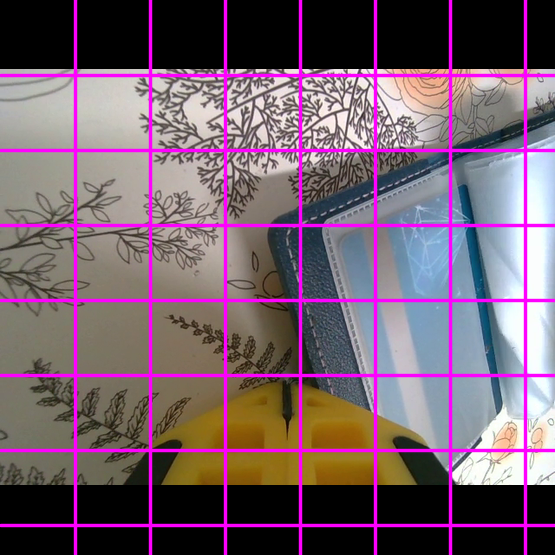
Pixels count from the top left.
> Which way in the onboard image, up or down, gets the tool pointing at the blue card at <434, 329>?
up
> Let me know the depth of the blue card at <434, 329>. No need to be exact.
~0.10 m
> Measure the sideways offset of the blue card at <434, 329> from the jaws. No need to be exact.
0.04 m to the right
